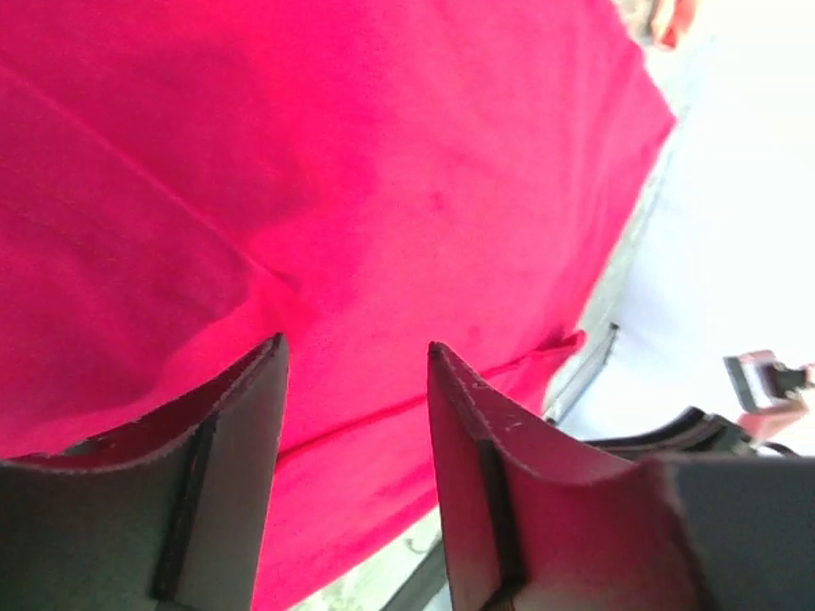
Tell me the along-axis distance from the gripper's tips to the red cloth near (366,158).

6.9 cm.

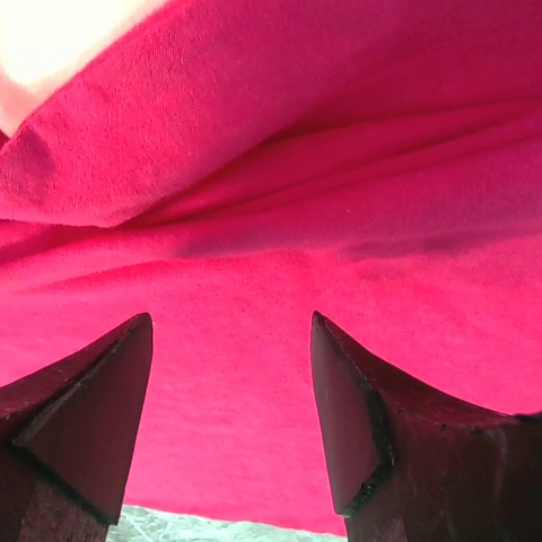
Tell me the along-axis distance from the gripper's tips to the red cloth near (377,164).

1.7 cm.

